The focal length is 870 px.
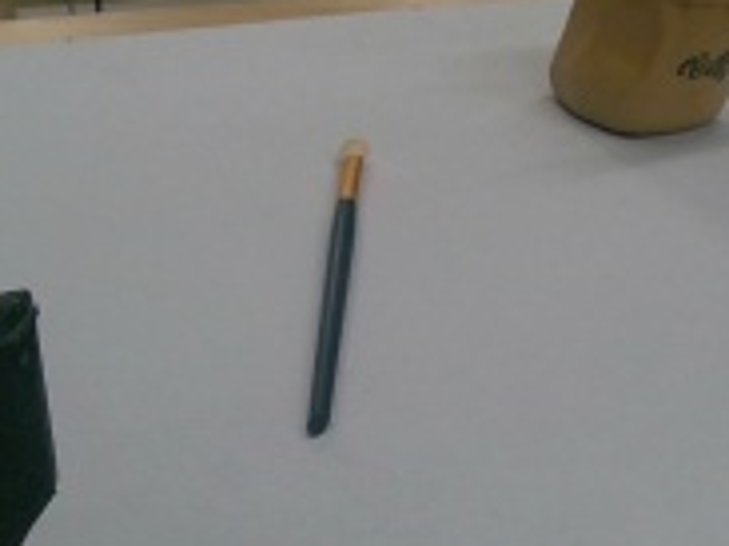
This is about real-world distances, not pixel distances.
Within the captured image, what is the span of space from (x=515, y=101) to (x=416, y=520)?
0.259m

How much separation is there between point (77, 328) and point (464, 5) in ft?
1.187

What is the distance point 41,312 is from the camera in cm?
24.1

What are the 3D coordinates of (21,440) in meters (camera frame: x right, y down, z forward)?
(-0.033, 0.016, 0.085)

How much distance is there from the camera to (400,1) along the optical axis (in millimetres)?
587

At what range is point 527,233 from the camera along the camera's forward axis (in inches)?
11.90

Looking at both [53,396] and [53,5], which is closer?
[53,396]

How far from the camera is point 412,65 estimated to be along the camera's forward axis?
0.433 metres

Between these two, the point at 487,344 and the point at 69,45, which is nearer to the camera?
the point at 487,344

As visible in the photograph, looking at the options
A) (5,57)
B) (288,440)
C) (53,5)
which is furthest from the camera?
(53,5)

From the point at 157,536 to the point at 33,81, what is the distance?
256mm

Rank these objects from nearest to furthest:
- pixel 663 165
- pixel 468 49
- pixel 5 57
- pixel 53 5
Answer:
pixel 663 165
pixel 5 57
pixel 468 49
pixel 53 5

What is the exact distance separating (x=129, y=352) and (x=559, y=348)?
0.393ft

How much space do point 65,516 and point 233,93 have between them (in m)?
0.237

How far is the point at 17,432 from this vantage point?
0.084 metres

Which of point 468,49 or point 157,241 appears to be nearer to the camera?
point 157,241

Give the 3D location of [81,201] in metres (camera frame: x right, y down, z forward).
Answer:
(-0.095, -0.024, 0.294)

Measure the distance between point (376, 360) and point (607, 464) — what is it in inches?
2.62

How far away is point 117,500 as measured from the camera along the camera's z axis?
7.40 inches

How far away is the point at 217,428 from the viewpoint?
21.0cm

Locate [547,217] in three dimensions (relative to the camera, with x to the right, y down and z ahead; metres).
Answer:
(0.067, -0.020, 0.315)

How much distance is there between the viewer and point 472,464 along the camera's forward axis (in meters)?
0.207

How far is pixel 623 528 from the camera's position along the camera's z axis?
194mm
